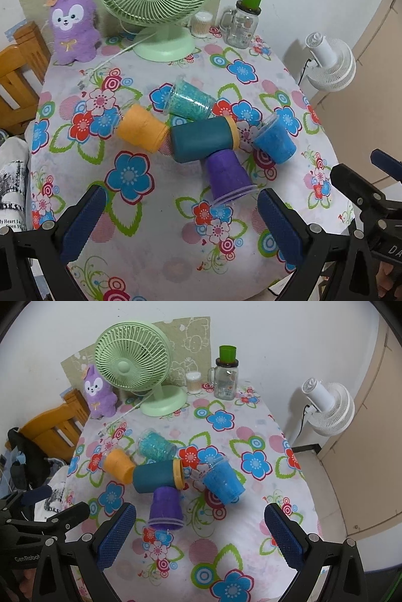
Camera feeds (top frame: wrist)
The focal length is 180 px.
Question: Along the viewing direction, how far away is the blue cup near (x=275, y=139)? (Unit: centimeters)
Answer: 29.5 centimeters

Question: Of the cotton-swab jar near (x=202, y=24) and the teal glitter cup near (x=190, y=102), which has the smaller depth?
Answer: the teal glitter cup

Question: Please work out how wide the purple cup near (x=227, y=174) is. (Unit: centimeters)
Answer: 5.7 centimeters

